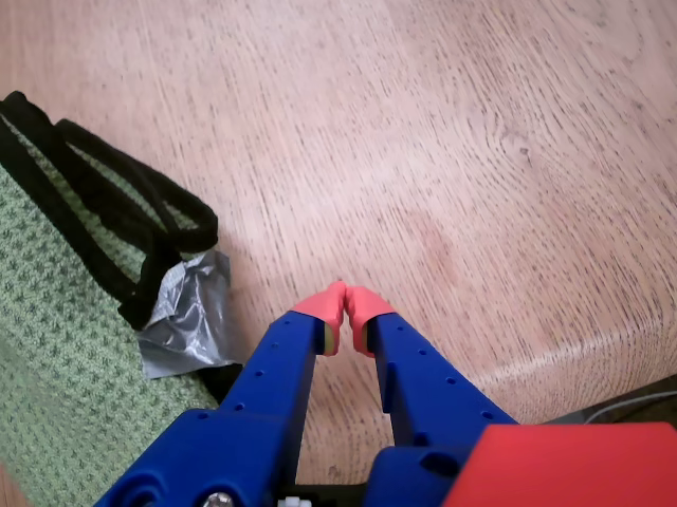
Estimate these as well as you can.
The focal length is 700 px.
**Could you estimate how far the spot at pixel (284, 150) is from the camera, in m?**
0.487 m

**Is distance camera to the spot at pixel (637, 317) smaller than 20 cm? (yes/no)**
no

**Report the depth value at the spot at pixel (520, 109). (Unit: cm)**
48.7 cm

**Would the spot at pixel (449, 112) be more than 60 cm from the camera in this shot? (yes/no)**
no

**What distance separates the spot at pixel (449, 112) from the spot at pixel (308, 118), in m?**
0.100 m

